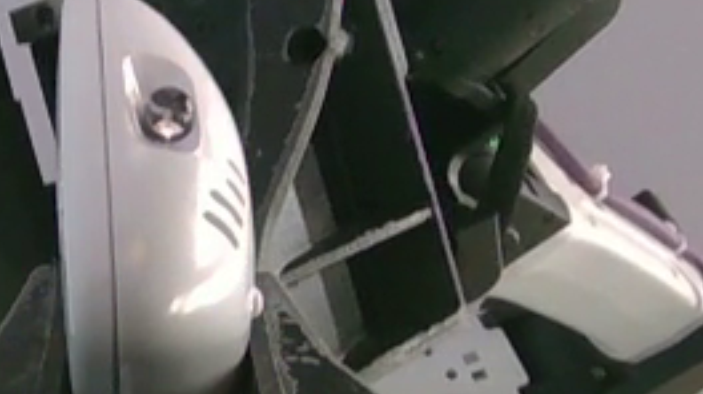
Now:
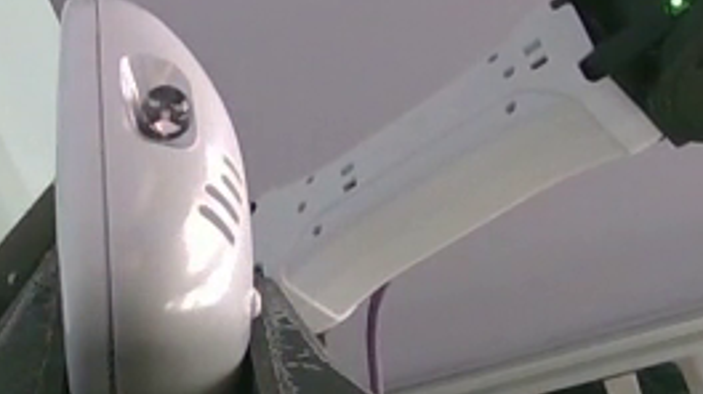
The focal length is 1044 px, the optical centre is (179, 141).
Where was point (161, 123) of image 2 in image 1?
moved
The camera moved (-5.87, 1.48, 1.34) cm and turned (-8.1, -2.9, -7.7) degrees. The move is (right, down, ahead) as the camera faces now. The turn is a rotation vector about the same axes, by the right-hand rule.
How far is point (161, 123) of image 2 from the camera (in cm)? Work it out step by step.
Same point in image 1: it moved, so can't triangulate
Depth by eye ≈ 10.4 cm
